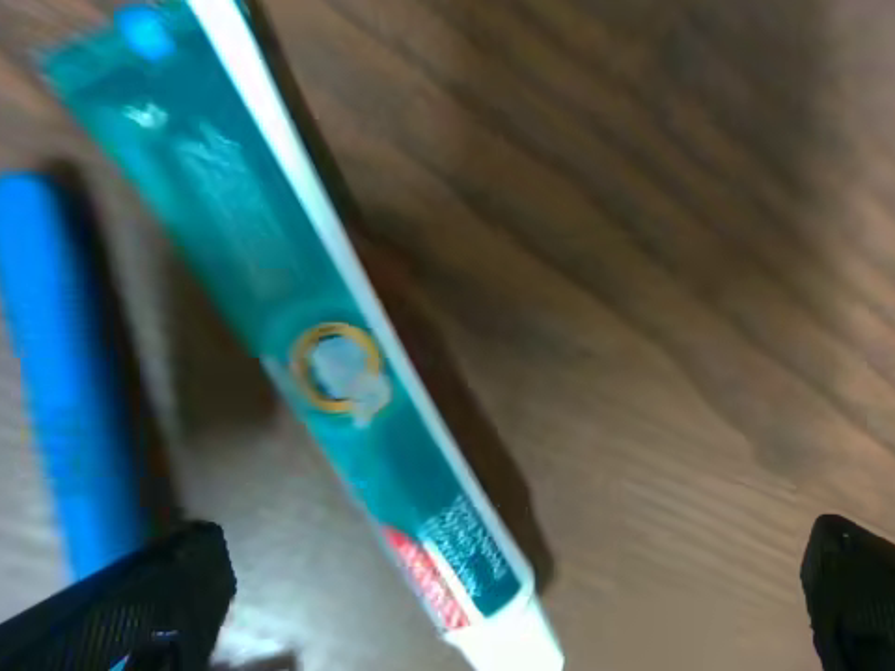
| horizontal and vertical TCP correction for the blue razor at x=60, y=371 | 72 mm left, 23 mm up. |
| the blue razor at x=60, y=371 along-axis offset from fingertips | 16 mm. |
